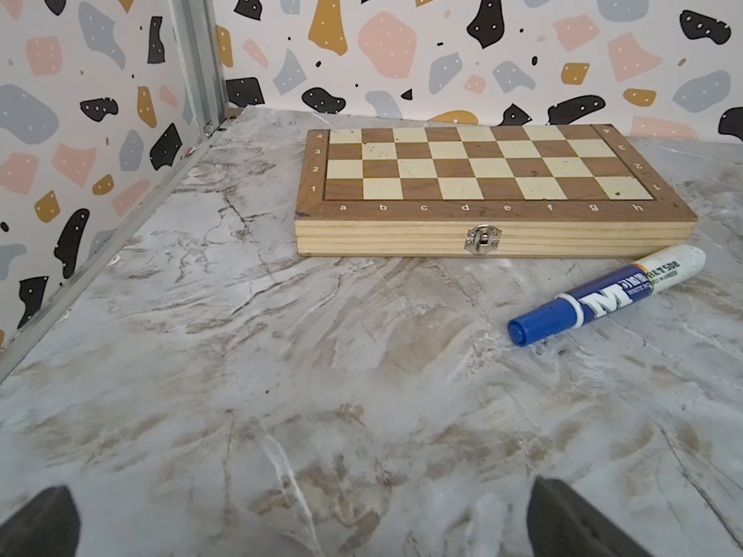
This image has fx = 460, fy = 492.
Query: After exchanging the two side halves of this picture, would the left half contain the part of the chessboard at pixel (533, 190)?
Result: Yes.
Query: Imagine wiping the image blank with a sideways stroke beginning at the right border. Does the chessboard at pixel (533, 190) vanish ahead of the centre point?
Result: Yes.
